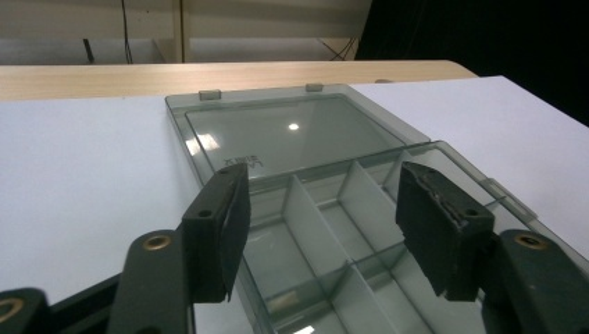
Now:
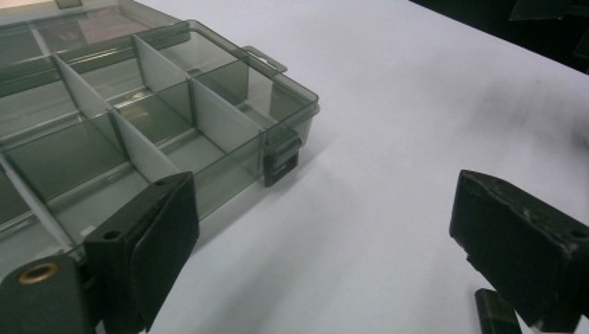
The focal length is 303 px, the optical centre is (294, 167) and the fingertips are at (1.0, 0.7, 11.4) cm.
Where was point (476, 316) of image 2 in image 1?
out of view
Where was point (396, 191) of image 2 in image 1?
out of view
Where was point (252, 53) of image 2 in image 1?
[498, 188]
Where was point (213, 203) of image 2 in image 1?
out of view
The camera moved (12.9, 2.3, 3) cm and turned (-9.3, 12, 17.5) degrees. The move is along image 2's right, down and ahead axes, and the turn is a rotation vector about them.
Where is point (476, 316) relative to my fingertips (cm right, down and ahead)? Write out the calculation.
Match in image 1: out of view, so can't triangulate
Estimated depth ~ 15.7 cm
Right of the camera ~ 9.6 cm
Down from the camera ~ 7.8 cm
From the fingertips = (right, down, depth) - fingertips = (9.6, 7.8, 15.7) - (1.0, 0.7, 11.4) = (8.6, 7.1, 4.3) cm
Between the fingers? no
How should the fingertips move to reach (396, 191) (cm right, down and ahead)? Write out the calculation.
Match in image 1: out of view, so can't triangulate
Estimated depth ~ 20.6 cm
Right of the camera = (x - centre x) * depth / focal length = (396 - 294) * 20.6 / 303 = 6.9 cm
Down from the camera = (y - centre y) * depth / focal length = (191 - 167) * 20.6 / 303 = 1.6 cm
From the fingertips = (right, down, depth) - fingertips = (6.9, 1.6, 20.6) - (1.0, 0.7, 11.4) = (5.9, 0.9, 9.2) cm
Between the fingers? no
